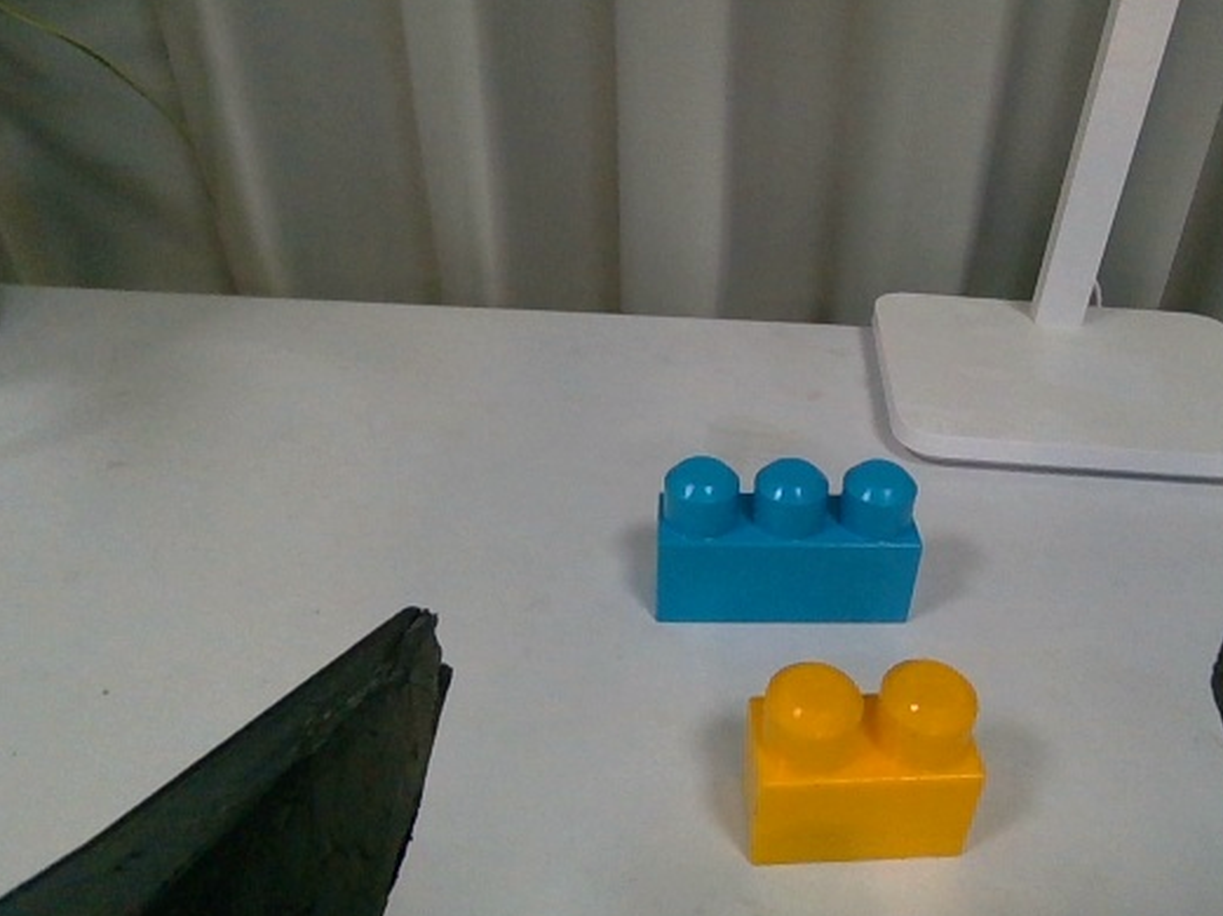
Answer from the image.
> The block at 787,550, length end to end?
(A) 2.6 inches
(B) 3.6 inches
B
